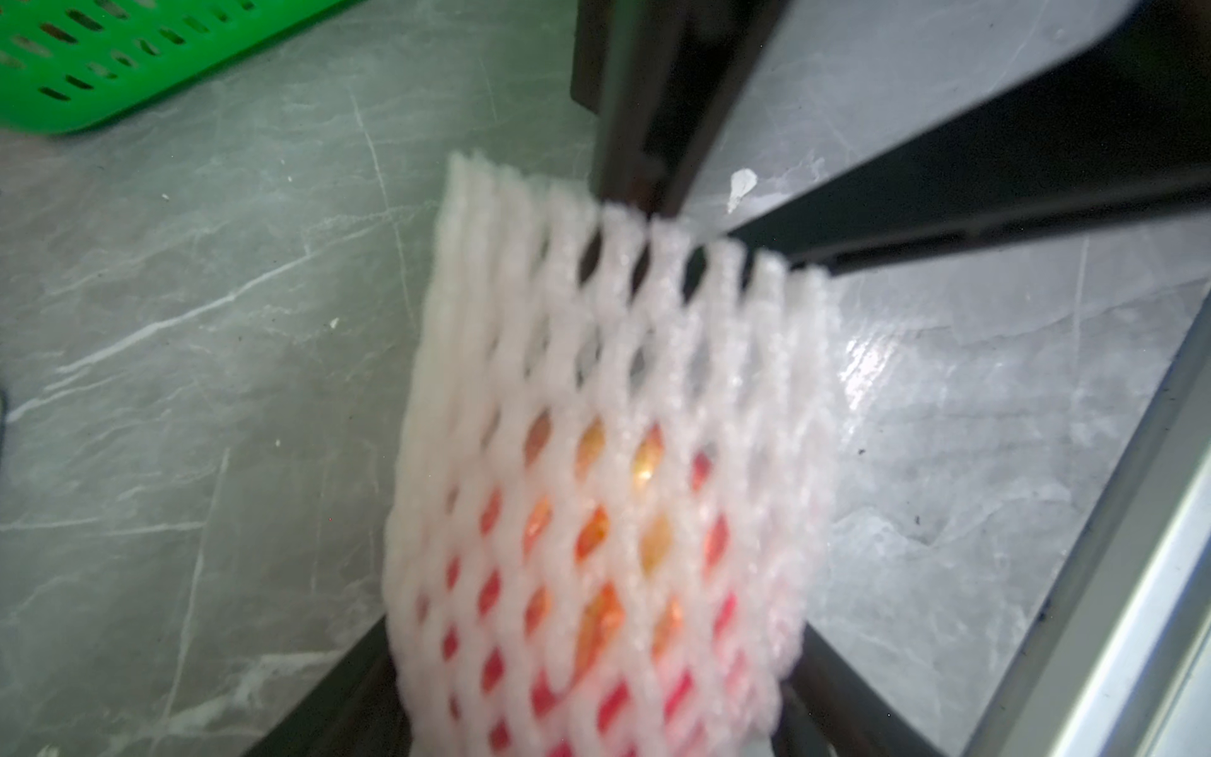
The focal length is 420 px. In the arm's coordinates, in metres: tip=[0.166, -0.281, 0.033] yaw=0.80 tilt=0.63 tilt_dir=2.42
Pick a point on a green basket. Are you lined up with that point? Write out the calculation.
Green basket: pixel (90, 56)
Where the gripper would land if lowered straight down: (595, 581)
Gap right in the image ≈ -0.137 m
Gap up in the image ≈ 0.136 m
Image right, in the arm's axes = (cos(yaw), sin(yaw)) = (cos(0.80), sin(0.80)) = (0.697, 0.717)
Image up, in the arm's axes = (-sin(yaw), cos(yaw)) = (-0.717, 0.697)
Move = gap right * image right + gap up * image up = -0.137 * (0.697, 0.717) + 0.136 * (-0.717, 0.697) = (-0.193, -0.003) m
Goal = tip + move = (0.166, -0.281) + (-0.193, -0.003) = (-0.027, -0.284) m
Distance to move = sqrt((-0.193)^2 + (-0.003)^2) = 0.193 m
Lined up (within 0.02 m)? 0.193 >= 0.02, so no
